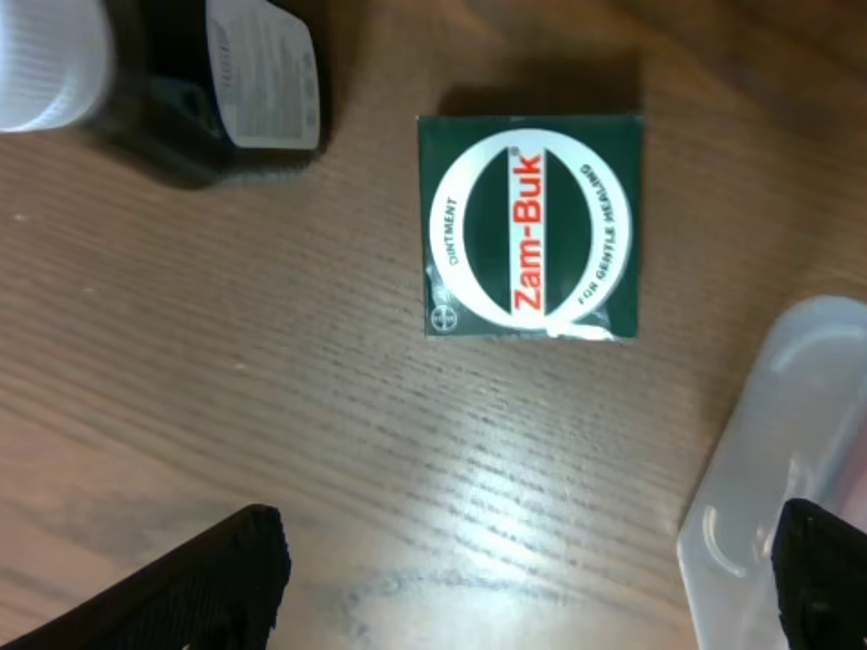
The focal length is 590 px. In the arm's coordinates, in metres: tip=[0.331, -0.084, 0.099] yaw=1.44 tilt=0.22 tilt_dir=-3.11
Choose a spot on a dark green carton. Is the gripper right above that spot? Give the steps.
Dark green carton: at (530, 179)
Spot straight below the gripper: (525, 350)
Error right in the image ≈ 0.001 m
Error up in the image ≈ 0.057 m
Image right, in the arm's axes = (cos(yaw), sin(yaw)) = (cos(1.44), sin(1.44)) = (0.130, 0.991)
Image up, in the arm's axes = (-sin(yaw), cos(yaw)) = (-0.991, 0.130)
Move = error right * image right + error up * image up = 0.001 * (0.130, 0.991) + 0.057 * (-0.991, 0.130) = (-0.056, 0.008) m
New position = tip + move = (0.331, -0.084) + (-0.056, 0.008) = (0.275, -0.076) m
Distance to move = sqrt((-0.056)^2 + 0.008^2) = 0.057 m
Lined up (within 0.02 m)? 0.057 >= 0.02, so no
